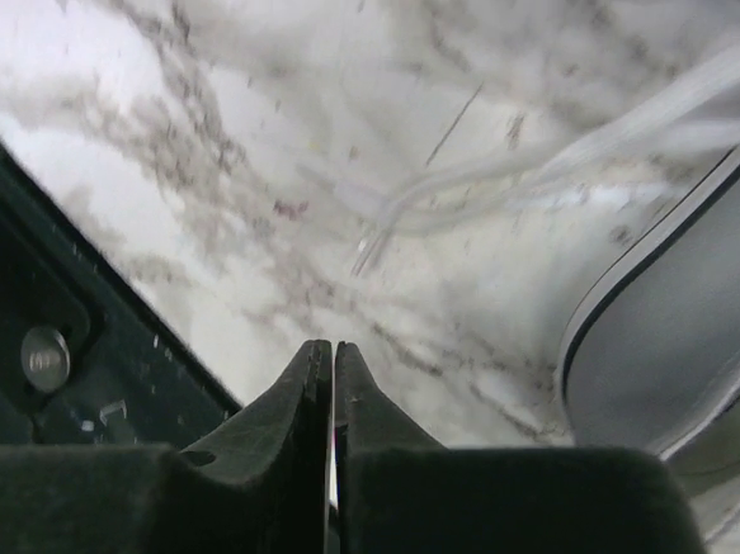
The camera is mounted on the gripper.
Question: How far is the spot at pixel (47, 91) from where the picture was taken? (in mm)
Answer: 244

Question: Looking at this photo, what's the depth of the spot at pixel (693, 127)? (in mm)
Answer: 169

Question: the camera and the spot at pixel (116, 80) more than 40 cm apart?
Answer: No.

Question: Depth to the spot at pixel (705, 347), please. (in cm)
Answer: 13.8

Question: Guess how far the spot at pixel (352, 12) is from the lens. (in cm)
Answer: 19.8

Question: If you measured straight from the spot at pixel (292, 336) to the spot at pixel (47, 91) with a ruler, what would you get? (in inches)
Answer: 6.3

